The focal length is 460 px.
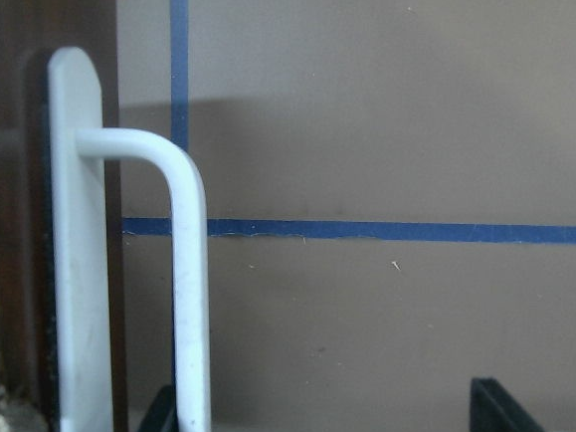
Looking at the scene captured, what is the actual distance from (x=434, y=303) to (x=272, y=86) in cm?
14.8

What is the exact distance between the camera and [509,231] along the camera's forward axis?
9.73 inches

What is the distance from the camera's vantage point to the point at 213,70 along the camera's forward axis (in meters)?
0.258

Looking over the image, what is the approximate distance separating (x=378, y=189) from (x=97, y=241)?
16.4 cm

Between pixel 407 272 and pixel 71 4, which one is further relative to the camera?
pixel 407 272

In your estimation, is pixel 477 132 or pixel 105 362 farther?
pixel 477 132

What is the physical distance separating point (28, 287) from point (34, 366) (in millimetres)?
18

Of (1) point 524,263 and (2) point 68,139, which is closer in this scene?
(2) point 68,139

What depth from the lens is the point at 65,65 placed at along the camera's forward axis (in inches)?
4.50

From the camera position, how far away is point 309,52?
0.833 ft

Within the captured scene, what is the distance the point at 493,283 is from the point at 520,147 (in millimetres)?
74

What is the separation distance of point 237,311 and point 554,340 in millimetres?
173

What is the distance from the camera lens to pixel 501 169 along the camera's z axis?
0.247 m

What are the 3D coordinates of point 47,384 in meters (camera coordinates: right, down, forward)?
(-0.056, 0.039, 0.106)

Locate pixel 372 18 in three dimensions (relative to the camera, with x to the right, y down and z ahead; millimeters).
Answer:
(46, -107, 251)

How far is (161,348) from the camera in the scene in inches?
10.37

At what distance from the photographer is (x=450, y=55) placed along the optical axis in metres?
0.248

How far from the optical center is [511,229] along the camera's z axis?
0.247 m

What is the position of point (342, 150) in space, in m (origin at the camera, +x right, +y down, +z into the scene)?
(0.030, -0.036, 0.253)

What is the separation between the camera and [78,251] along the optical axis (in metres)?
0.116

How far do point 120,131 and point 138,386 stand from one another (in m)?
0.194
